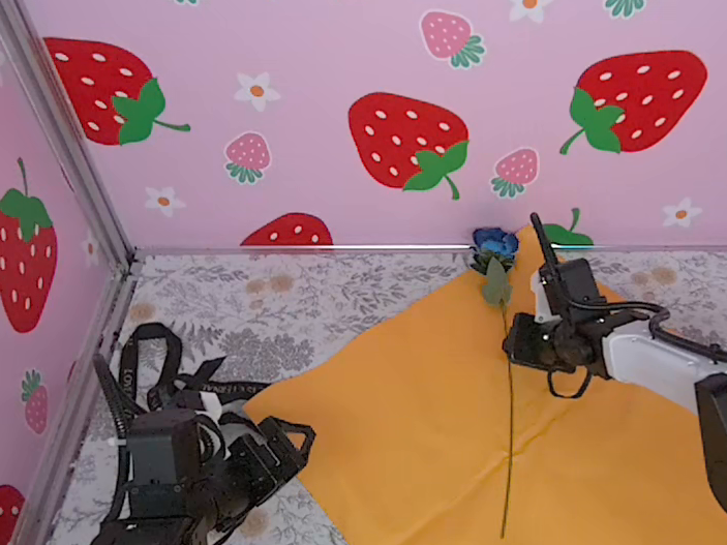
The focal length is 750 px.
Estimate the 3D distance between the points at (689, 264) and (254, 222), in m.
0.714
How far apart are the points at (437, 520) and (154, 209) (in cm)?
68.1
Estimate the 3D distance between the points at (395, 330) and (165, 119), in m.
0.455
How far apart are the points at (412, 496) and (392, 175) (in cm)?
50.0
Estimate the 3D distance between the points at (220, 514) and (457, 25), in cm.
67.5
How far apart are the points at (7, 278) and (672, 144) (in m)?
0.940
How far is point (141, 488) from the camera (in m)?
0.666
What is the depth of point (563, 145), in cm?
113.0
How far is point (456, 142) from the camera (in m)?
1.129
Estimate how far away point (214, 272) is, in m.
1.221
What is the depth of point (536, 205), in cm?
121.8
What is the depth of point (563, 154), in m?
1.147
